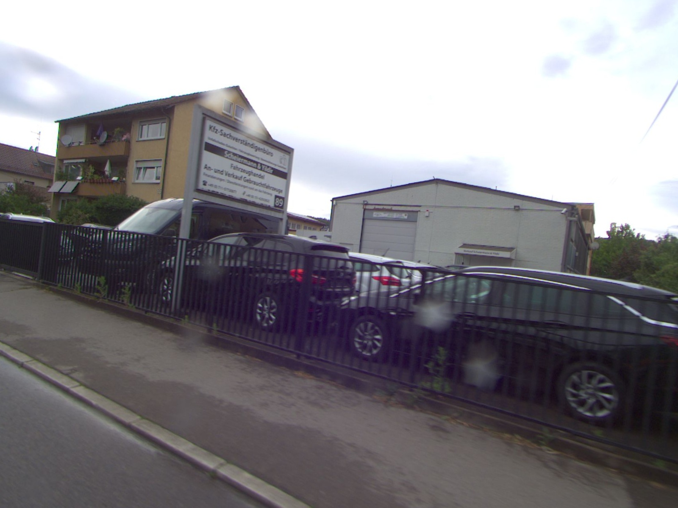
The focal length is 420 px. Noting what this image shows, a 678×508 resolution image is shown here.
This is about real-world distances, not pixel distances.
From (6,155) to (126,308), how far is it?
202 ft

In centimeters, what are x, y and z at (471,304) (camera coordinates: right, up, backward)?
(158, -58, -498)

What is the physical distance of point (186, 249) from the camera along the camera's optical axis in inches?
294

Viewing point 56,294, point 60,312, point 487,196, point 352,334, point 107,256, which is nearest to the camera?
point 352,334

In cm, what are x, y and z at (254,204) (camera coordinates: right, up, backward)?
(-178, 100, -885)

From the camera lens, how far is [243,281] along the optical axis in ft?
18.7

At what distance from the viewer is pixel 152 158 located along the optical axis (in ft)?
90.4

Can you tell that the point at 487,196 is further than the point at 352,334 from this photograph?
Yes

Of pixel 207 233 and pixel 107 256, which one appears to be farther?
pixel 207 233

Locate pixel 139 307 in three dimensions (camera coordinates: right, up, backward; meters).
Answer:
(-3.34, -0.86, -6.96)

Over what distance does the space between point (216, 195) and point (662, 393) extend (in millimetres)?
7139

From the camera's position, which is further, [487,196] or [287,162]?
[487,196]

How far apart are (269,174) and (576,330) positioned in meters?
6.94

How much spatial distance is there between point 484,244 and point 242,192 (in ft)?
62.2

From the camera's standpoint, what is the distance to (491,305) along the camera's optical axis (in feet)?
16.1

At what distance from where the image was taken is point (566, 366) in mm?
4539

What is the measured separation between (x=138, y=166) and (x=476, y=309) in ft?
94.5

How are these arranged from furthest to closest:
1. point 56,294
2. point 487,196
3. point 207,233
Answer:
1. point 487,196
2. point 207,233
3. point 56,294

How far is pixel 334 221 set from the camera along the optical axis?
29988 millimetres

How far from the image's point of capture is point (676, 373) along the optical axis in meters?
3.29

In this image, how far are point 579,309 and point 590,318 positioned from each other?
845 millimetres

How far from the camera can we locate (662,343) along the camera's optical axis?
131 inches

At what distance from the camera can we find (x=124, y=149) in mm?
28709
